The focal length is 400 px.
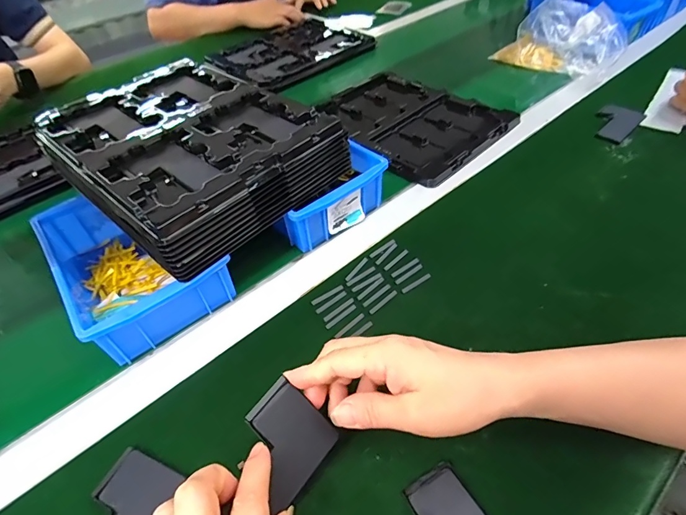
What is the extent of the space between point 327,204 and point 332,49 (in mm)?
557

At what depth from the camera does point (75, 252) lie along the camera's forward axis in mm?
443

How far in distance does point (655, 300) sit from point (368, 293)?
0.257 meters

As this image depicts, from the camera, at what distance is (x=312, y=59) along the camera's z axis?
2.593 feet

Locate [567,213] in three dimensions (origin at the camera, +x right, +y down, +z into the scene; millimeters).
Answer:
(252, -49, 447)

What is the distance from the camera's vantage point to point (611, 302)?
0.362 metres

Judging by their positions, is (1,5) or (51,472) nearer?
(51,472)

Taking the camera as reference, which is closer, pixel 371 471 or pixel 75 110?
pixel 371 471

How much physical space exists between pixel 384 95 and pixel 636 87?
0.437 m

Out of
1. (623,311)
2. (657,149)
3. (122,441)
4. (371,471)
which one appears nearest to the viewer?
(371,471)

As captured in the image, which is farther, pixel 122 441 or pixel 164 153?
pixel 164 153

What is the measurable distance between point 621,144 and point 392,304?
1.360 ft

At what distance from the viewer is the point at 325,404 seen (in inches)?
11.32

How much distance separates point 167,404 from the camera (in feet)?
1.100

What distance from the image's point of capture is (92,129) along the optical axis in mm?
425

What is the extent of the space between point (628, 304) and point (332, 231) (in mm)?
291

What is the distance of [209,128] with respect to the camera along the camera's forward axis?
417 millimetres

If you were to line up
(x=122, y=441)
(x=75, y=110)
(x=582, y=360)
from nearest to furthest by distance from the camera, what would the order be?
(x=582, y=360) < (x=122, y=441) < (x=75, y=110)

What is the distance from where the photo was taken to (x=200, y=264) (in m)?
0.344

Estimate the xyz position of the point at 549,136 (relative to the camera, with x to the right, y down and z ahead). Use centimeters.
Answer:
(26.8, -15.7, 51.6)

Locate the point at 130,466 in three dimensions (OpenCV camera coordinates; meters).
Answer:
(-0.158, 0.155, 0.295)

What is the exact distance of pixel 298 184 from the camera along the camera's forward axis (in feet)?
1.295

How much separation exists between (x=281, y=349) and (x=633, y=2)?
98.3 centimetres
